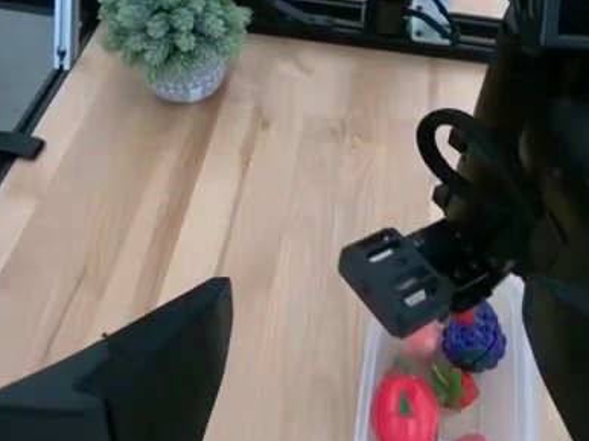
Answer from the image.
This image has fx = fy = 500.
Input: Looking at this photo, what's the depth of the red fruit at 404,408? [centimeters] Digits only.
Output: 33.7
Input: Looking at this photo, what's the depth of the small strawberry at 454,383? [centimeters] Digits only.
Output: 36.5
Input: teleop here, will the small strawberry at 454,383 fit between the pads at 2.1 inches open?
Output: yes
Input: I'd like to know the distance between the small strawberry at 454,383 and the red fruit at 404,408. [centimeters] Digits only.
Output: 5.0
